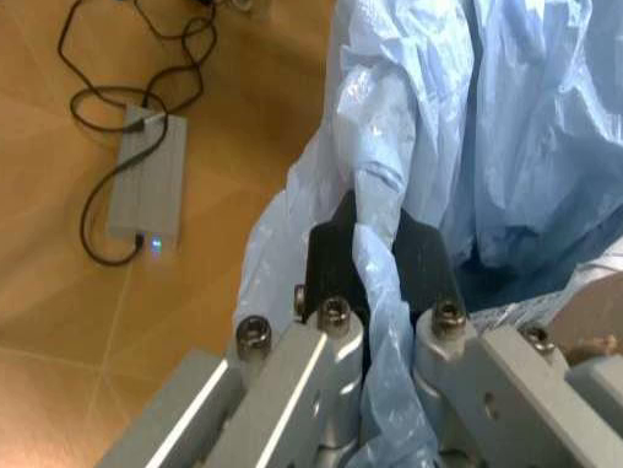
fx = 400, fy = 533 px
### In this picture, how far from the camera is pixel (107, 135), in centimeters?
90.1 centimeters

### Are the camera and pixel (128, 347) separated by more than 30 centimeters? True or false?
true

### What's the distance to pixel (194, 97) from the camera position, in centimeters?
104.0 centimeters

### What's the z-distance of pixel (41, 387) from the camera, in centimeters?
66.9 centimeters

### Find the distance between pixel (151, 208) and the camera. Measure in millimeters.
836 millimeters

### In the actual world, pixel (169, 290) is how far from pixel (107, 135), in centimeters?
31.7 centimeters

